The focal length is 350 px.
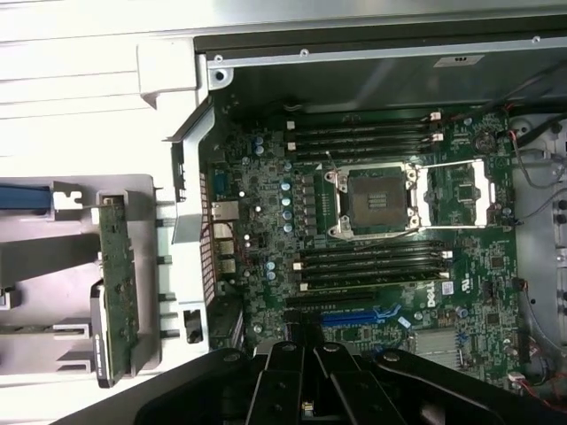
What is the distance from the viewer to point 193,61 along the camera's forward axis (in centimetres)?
19.8

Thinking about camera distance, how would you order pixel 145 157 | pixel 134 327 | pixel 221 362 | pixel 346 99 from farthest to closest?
pixel 145 157
pixel 134 327
pixel 346 99
pixel 221 362

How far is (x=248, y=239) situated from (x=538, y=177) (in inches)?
12.16

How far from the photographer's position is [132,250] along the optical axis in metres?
0.347

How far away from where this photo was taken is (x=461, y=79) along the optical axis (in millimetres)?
279

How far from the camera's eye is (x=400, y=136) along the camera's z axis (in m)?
0.347

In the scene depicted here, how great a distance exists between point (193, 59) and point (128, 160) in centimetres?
20.3

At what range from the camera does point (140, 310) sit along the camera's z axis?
1.194ft

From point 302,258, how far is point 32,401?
1.077 feet

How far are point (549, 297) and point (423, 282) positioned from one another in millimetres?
148

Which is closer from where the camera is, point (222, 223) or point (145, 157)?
point (222, 223)

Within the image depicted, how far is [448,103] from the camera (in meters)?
0.341

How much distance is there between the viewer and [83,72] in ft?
1.188

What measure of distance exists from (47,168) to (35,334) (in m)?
0.169

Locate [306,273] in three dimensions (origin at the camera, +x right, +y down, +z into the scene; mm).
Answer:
(24, 55, 341)

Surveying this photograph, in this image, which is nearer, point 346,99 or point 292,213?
point 346,99

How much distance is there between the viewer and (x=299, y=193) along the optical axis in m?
0.348

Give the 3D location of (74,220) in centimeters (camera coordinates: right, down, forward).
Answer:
(-21.0, 0.3, 35.0)

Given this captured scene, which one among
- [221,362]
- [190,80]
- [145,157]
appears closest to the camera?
[221,362]

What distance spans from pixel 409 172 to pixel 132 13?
0.329 m

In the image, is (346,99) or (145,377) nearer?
(346,99)

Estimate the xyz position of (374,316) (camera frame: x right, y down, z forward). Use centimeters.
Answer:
(9.2, 10.0, 34.7)

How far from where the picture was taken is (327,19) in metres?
0.360
